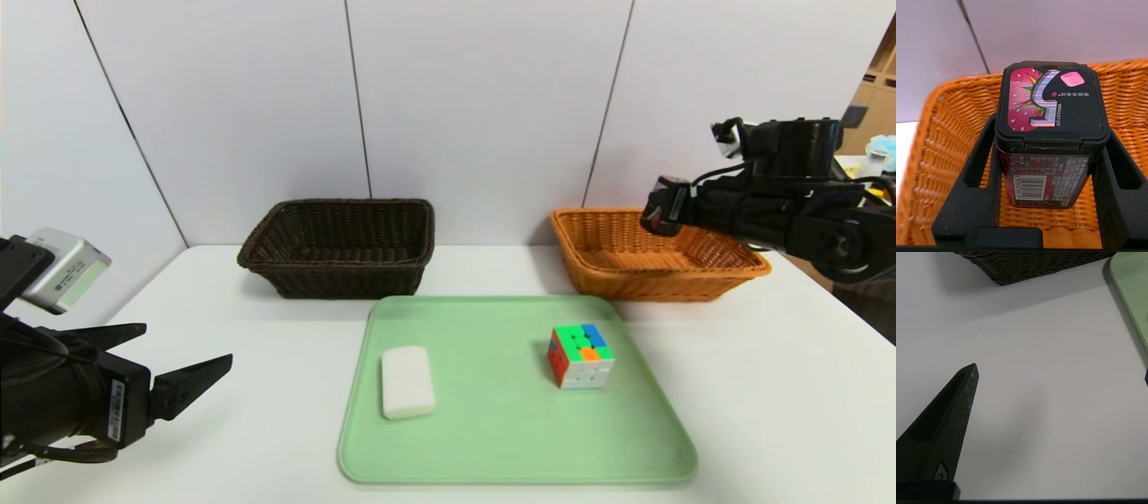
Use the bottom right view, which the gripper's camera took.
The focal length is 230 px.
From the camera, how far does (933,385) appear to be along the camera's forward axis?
0.32m

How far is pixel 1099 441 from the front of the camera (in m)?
0.25

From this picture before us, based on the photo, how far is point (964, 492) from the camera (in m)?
0.26

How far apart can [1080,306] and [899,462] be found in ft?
0.98

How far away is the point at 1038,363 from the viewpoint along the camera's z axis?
0.29 m

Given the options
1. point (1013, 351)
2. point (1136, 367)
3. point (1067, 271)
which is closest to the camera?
point (1136, 367)

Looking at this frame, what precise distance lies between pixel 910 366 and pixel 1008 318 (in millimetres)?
154

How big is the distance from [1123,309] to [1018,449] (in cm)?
23.2

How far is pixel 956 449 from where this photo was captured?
0.09m

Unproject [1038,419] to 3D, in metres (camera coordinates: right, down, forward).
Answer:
(0.020, 0.049, 0.270)

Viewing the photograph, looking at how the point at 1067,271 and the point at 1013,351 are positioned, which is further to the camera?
the point at 1067,271

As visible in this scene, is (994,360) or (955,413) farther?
(994,360)

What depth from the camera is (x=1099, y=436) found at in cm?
24.8

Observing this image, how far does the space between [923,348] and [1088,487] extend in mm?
285

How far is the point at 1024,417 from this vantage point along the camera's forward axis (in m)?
0.27

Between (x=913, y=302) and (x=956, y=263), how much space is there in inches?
3.81

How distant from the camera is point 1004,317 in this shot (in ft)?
1.09

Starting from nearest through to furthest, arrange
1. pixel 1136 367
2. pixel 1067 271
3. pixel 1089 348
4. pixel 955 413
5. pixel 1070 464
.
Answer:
pixel 955 413, pixel 1070 464, pixel 1136 367, pixel 1089 348, pixel 1067 271

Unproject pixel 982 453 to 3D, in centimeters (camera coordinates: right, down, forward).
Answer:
(-4.6, 8.9, 26.9)

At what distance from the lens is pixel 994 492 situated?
0.25 m

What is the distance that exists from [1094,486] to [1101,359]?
0.489 feet

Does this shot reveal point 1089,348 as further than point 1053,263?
No

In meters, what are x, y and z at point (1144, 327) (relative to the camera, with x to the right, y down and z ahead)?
(0.162, -0.066, 0.283)
